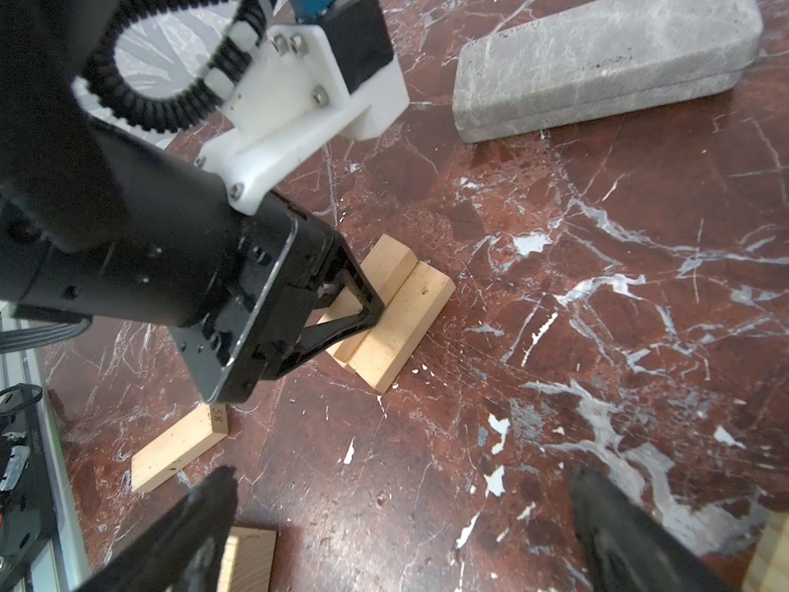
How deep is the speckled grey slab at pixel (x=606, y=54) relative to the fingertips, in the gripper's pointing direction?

0.175 m

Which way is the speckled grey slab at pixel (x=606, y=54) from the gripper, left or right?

right

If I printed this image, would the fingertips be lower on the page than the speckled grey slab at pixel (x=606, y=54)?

yes

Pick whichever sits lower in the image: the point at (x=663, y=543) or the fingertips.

the point at (x=663, y=543)

